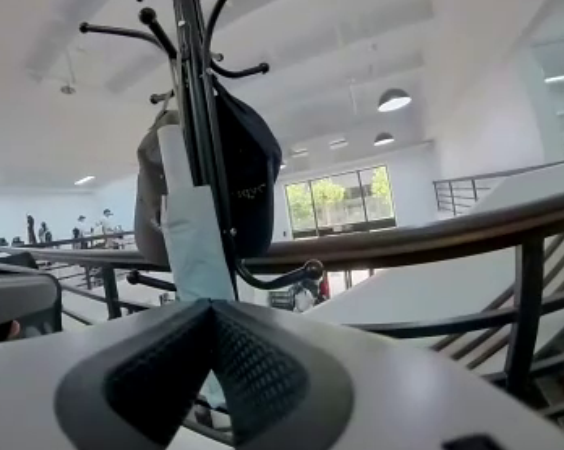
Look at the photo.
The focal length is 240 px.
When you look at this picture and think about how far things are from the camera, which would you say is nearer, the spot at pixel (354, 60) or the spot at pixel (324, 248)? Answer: the spot at pixel (324, 248)
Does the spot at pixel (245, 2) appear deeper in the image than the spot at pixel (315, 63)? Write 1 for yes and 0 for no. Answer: 0
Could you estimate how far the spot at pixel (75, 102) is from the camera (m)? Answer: about 2.92 m
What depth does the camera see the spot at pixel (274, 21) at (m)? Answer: about 2.85 m
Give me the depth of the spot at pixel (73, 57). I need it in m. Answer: about 2.08 m
